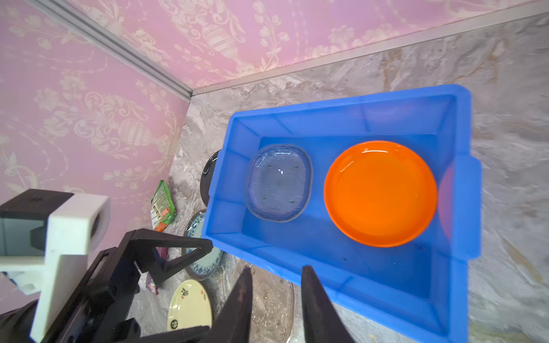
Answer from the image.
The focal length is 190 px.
Input: Suppose the image were accidentally flipped left-to-right. On which side of centre would the plastic bin at <403, 285> then be, left or right?
Output: Left
Input: Which side of the plastic bin at <403, 285> would you tap to send it away from the middle of the picture, left or right?
Output: Left
